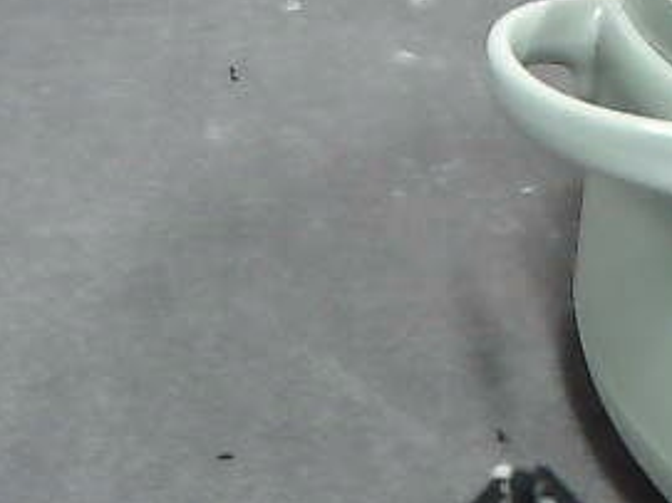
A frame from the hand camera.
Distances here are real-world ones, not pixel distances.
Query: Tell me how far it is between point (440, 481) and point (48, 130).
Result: about 25cm
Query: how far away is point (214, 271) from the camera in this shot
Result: about 38cm
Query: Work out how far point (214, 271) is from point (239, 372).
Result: about 6cm
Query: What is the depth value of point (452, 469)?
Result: about 29cm
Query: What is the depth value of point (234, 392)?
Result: about 33cm
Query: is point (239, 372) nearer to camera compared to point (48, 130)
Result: yep
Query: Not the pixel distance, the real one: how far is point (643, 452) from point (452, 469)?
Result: about 6cm
